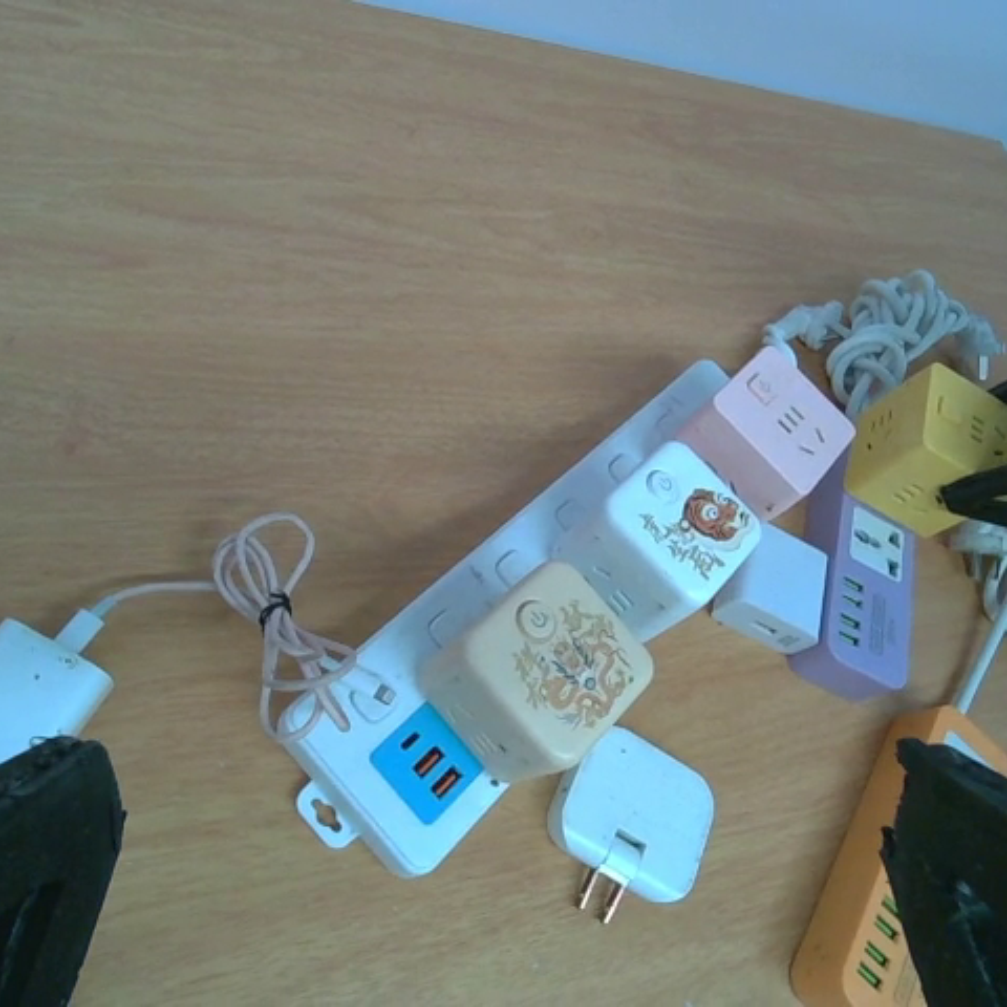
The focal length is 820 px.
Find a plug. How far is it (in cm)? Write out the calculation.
Position in the image: (632, 808)
Edge pixels: (580, 910), (671, 758)
Size in pixels = sqrt((671 - 580)^2 + (910 - 758)^2) = 177 px
Actual size: about 7.2 cm
Depth = focal length * actual size / size in pixels = 820 * 7.2 / 177 = 33.4 cm
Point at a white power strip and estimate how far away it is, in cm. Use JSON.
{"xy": [347, 802], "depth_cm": 29.4}
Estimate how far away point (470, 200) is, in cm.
48.4
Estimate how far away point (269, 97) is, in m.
0.461
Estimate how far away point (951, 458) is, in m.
0.400
